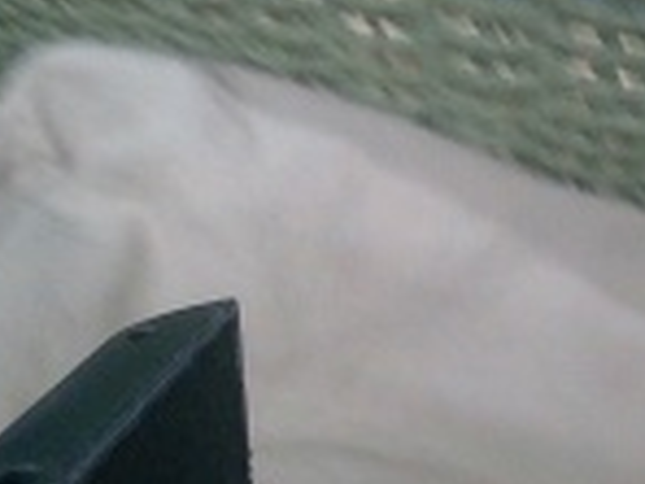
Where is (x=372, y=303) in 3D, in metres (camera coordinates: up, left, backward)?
(-0.014, -0.012, -0.217)

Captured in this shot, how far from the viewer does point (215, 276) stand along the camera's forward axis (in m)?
0.22

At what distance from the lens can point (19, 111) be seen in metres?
0.26

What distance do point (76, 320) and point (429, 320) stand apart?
75mm

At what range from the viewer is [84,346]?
209 millimetres

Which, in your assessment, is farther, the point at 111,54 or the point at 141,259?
the point at 111,54

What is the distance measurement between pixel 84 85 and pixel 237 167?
51 mm

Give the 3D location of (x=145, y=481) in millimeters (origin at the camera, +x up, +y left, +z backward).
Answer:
(-18, 13, -75)

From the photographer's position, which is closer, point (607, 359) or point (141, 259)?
point (607, 359)

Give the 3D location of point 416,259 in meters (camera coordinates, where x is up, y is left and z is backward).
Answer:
(-0.004, -0.022, -0.218)

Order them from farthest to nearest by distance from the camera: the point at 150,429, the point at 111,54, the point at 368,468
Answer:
the point at 111,54
the point at 368,468
the point at 150,429

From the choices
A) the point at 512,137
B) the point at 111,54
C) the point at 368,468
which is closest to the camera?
the point at 368,468

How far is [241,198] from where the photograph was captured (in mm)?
223

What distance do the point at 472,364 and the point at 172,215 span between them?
77 mm

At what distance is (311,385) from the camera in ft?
0.69

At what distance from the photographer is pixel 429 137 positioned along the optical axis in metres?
0.23

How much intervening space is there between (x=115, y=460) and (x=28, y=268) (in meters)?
0.15

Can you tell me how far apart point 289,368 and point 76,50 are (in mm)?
102

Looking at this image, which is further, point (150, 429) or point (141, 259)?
point (141, 259)

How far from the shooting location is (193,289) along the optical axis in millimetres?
224

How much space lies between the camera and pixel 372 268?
0.22m

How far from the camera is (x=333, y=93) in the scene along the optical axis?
242mm

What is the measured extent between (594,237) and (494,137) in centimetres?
3.4
